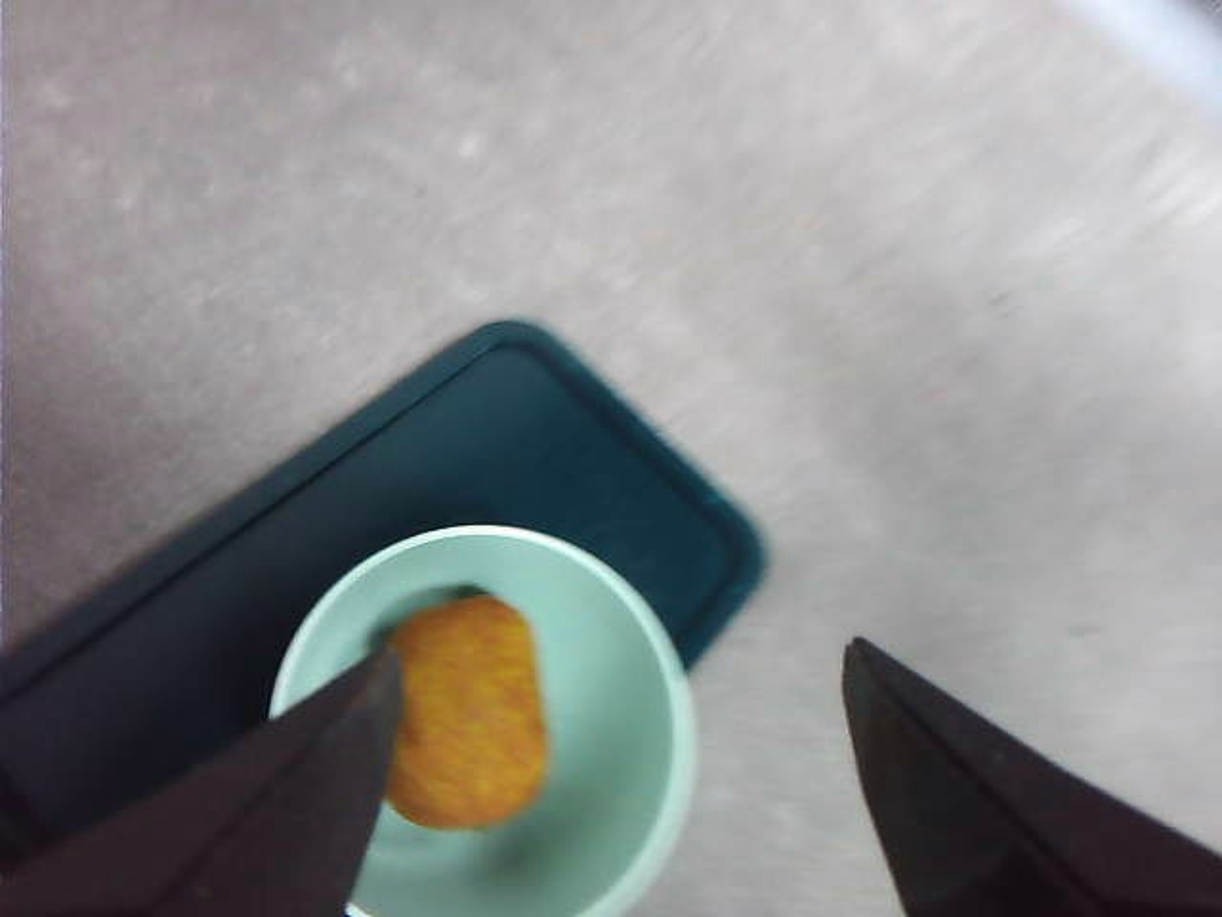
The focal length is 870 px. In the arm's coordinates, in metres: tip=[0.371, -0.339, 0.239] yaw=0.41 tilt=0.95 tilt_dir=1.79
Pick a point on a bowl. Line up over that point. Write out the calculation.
Bowl: at (631, 669)
Where the gripper would land: (473, 868)
Offset right in the image ≈ 0.043 m
Offset up in the image ≈ 0.057 m
Image right, in the arm's axes = (cos(yaw), sin(yaw)) = (cos(0.41), sin(0.41)) = (0.917, 0.399)
Image up, in the arm's axes = (-sin(yaw), cos(yaw)) = (-0.399, 0.917)
Move = offset right * image right + offset up * image up = 0.043 * (0.917, 0.399) + 0.057 * (-0.399, 0.917) = (0.017, 0.069) m
Target = tip + move = (0.371, -0.339) + (0.017, 0.069) = (0.388, -0.270) m
Length of the move = sqrt(0.017^2 + 0.069^2) = 0.071 m
Lined up before the move (within 0.02 m)? 0.071 >= 0.02, so no
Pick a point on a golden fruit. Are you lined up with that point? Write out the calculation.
Golden fruit: at (463, 713)
Where the gripper would land: (473, 868)
Offset right in the image ≈ -0.011 m
Offset up in the image ≈ 0.037 m
Image right, in the arm's axes = (cos(yaw), sin(yaw)) = (cos(0.41), sin(0.41)) = (0.917, 0.399)
Image up, in the arm's axes = (-sin(yaw), cos(yaw)) = (-0.399, 0.917)
Move = offset right * image right + offset up * image up = -0.011 * (0.917, 0.399) + 0.037 * (-0.399, 0.917) = (-0.025, 0.030) m
Target = tip + move = (0.371, -0.339) + (-0.025, 0.030) = (0.346, -0.309) m
Length of the move = sqrt((-0.025)^2 + 0.030^2) = 0.039 m
Lined up (within 0.02 m)? 0.039 >= 0.02, so no
